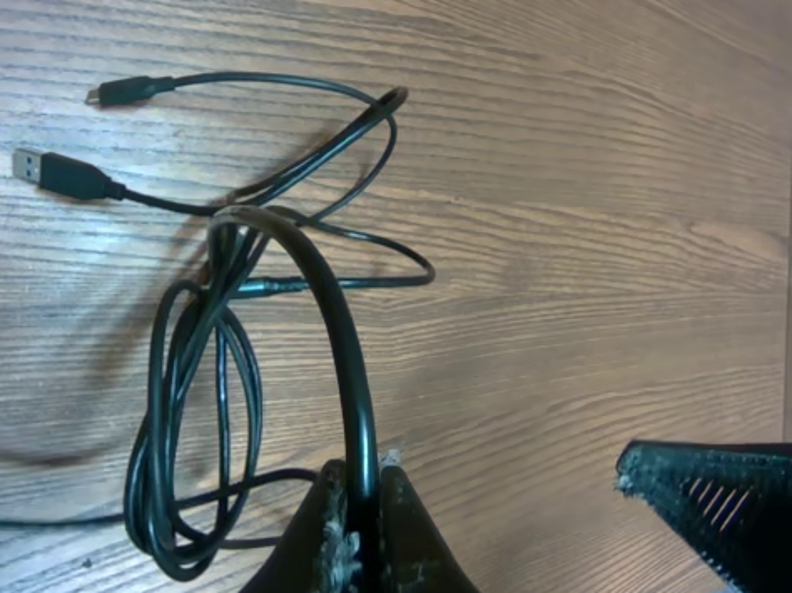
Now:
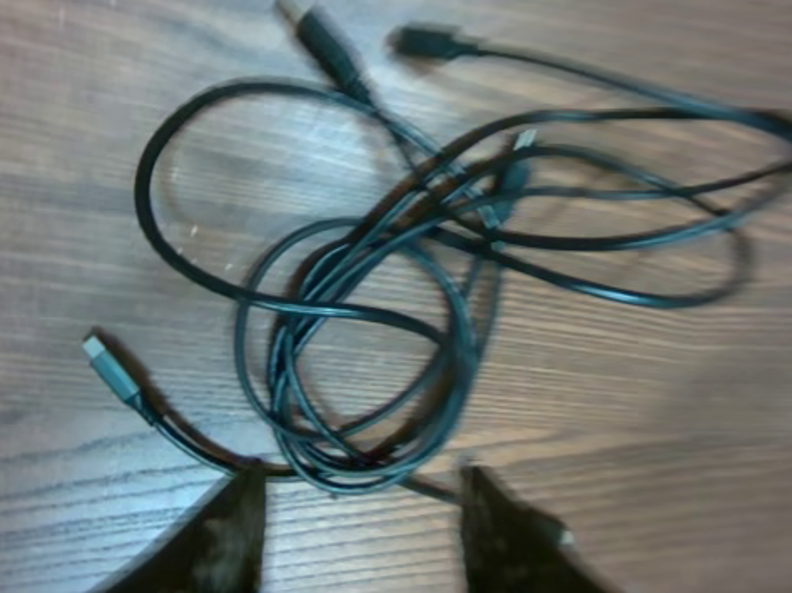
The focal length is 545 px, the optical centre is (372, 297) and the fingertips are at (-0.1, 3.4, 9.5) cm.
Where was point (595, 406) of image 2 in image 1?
[321, 424]
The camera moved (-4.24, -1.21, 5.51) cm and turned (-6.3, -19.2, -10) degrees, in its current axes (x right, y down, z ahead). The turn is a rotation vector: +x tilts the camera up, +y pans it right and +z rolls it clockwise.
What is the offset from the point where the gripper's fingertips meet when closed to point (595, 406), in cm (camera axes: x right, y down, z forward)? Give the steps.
Same point in image 1: (321, 424)
Lens distortion: small
With the camera's turn undone = (321, 424) rotated by (6.3, 19.2, 10) degrees = (488, 369)
Disparity in x = 488 − 595 = -107 px
Pixels from centre = 488 − 372 = 116 px
Depth = (focal length × move right − pixels from centre × move ahead) ÷ disparity = (545 × (-4.24) − 116 × 5.51) ÷ (-107) = (-2310.8 − 639.16) ÷ (-107) = -2949.96 ÷ (-107) = 27.6 cm
Right of the camera = (x − centre x) × depth ÷ focal length = (595 − 372) × 27.6 ÷ 545 = 11.3 cm
Down from the camera = (y − centre y) × depth ÷ focal length = (406 − 297) × 27.6 ÷ 545 = 5.5 cm
Offset = (right, down, depth) − fingertips = (11.3, 5.5, 27.6) − (-0.1, 3.4, 9.5) = (11.4, 2.1, 18.1) cm
Would closing now pinch that exact spot? no
